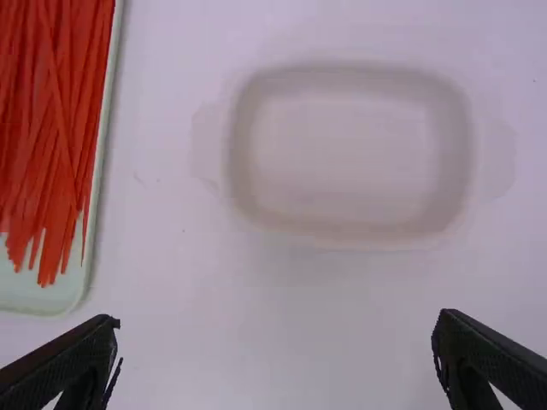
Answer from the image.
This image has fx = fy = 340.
How far does the camera sit from the shallow white rectangular plastic dish at (349,149)?
28.8 centimetres

Please tell me whether the spot at pixel (229,83) or the spot at pixel (496,340) is farther from the camera.
The spot at pixel (229,83)

If I'm looking through this camera, how far away is the spot at pixel (2,225)?
29.7 centimetres

